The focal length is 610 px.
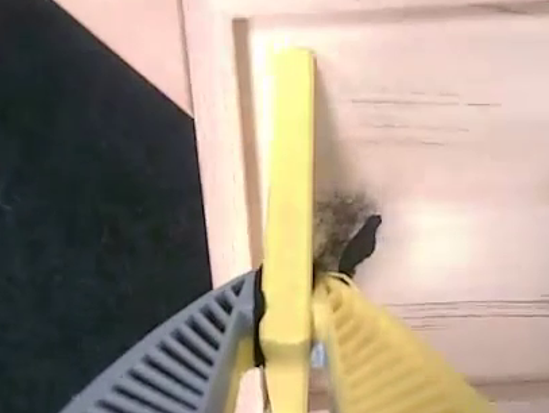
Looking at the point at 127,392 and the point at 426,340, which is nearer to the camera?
the point at 127,392

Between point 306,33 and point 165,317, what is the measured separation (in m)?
0.079

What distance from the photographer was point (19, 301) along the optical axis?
159mm

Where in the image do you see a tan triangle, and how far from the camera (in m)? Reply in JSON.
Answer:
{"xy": [128, 10], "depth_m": 0.131}

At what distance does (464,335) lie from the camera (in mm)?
157

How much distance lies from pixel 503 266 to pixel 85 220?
4.07 inches

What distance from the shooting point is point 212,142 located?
14.1 cm

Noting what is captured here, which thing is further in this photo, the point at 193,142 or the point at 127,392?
the point at 193,142

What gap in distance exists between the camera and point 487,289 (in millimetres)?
153

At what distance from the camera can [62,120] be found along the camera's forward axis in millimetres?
143

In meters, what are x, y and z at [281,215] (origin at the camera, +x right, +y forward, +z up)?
(0.001, 0.124, -0.002)

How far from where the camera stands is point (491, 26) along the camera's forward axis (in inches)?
5.14

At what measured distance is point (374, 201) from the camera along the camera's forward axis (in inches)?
5.72

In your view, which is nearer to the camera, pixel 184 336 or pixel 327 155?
pixel 184 336

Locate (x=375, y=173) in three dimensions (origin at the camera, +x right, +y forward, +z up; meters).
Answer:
(0.024, 0.143, 0.008)

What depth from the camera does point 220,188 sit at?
14.5 centimetres

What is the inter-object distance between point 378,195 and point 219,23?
0.053 meters

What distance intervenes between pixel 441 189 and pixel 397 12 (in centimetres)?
4.2
